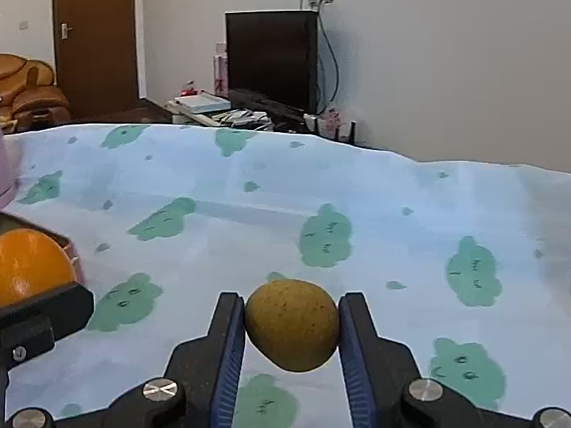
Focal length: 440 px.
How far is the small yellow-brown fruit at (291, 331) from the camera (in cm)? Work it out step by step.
Real size ≈ 2.5 cm
Edges: (291, 279), (291, 371)
Apparent size = 371 - 279 = 92 px
Depth = focal length · real size / apparent size = 440 · 2.5 / 92 = 12.0 cm
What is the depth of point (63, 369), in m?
0.215
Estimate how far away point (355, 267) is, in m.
0.325
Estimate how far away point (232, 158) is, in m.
0.416
